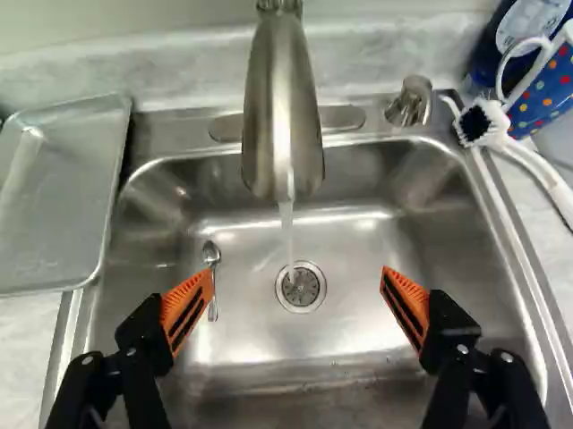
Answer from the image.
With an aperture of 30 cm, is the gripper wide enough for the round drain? Yes
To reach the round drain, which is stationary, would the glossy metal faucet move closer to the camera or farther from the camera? Farther
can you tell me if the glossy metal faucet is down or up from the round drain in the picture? Up
